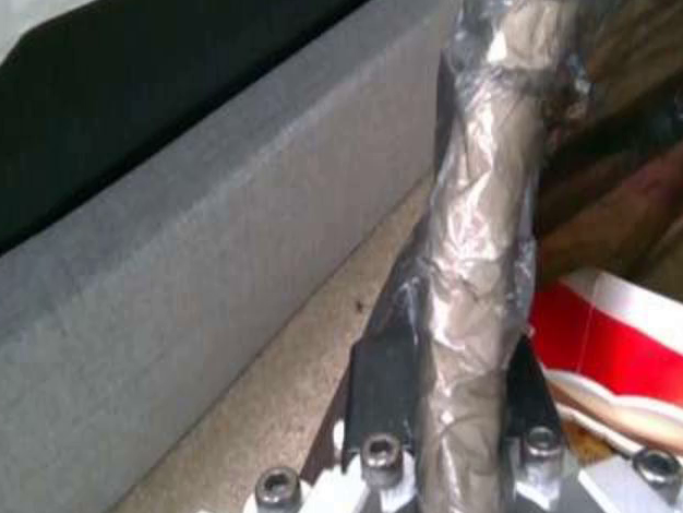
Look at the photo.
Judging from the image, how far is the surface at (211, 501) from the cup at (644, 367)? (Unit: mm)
Roughly 341 mm in a straight line.

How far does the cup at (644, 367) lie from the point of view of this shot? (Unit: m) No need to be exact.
I'd estimate 0.23 m.

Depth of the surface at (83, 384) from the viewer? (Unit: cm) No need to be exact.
Approximately 38 cm.

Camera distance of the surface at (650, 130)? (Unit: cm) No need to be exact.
The camera is 19 cm from the surface at (650, 130).

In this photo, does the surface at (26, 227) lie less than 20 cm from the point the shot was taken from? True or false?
False

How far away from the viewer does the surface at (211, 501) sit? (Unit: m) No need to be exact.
I'd estimate 0.44 m.

